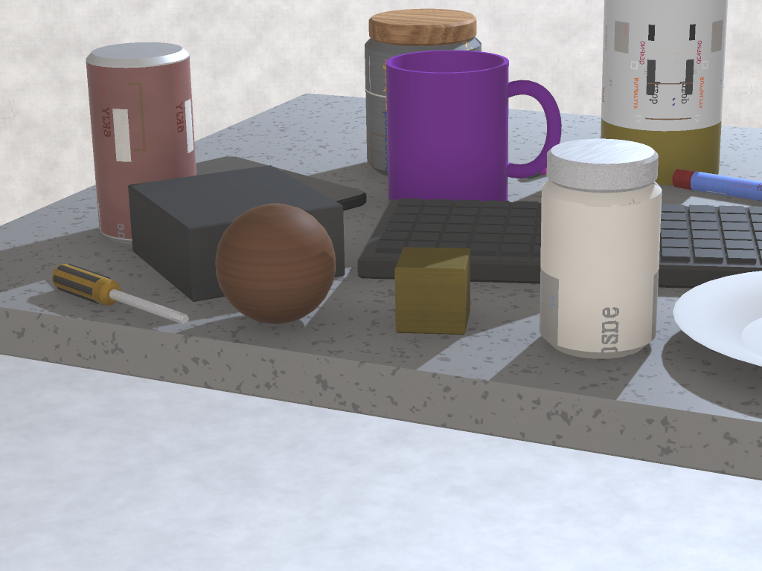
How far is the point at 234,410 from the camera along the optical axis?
8.715ft

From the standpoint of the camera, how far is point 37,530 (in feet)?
7.416

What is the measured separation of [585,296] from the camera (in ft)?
2.641

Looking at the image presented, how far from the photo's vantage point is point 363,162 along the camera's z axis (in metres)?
1.218

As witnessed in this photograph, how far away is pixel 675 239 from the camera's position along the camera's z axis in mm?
959

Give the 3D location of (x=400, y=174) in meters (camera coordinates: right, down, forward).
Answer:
(0.013, -0.076, 1.077)

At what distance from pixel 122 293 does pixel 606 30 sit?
0.435 m

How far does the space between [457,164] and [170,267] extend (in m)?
0.223

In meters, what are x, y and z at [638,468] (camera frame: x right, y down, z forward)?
(0.394, 0.281, 2.415)

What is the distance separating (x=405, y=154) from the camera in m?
1.069

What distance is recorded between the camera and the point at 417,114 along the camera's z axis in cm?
105.3

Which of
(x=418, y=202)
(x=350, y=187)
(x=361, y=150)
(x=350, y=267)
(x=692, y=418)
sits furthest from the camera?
(x=361, y=150)

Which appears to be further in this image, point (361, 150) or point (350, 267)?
point (361, 150)

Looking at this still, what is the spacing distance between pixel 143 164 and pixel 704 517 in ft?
4.777

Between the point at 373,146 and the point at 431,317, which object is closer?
the point at 431,317

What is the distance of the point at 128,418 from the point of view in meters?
2.635

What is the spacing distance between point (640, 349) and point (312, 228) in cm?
18.7
